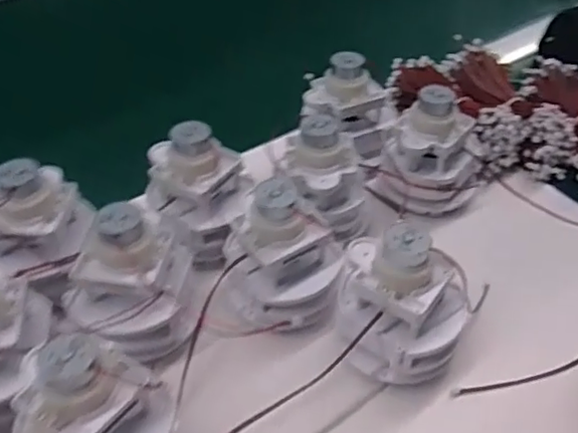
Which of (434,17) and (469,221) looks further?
(434,17)

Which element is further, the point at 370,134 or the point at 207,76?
the point at 207,76

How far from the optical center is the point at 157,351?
35.5 centimetres

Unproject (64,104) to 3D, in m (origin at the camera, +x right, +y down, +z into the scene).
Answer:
(-0.314, -0.157, 0.902)

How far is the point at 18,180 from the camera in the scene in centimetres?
35.3

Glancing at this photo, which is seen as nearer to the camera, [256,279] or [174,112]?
[256,279]

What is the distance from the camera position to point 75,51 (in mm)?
894

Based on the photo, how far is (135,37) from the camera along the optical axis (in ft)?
3.15

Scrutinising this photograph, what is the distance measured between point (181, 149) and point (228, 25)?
757mm

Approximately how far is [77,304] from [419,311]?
185 mm

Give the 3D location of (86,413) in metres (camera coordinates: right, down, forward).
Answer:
(-0.086, 0.085, 0.276)

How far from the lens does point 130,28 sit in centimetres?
95.1

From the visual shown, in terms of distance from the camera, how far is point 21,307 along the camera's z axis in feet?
1.07

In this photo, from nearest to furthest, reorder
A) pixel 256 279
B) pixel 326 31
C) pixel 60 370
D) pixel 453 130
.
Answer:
pixel 60 370 < pixel 256 279 < pixel 453 130 < pixel 326 31

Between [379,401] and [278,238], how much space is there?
10.5 cm

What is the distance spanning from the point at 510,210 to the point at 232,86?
30.02 inches

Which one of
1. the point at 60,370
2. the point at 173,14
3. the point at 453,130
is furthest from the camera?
the point at 173,14

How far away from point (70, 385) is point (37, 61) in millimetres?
702

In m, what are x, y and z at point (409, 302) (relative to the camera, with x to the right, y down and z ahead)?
(0.062, 0.045, 0.318)

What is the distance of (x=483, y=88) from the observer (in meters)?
0.51

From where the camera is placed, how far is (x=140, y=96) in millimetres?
997

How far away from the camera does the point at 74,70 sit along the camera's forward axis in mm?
902

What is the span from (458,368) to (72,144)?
0.73 metres
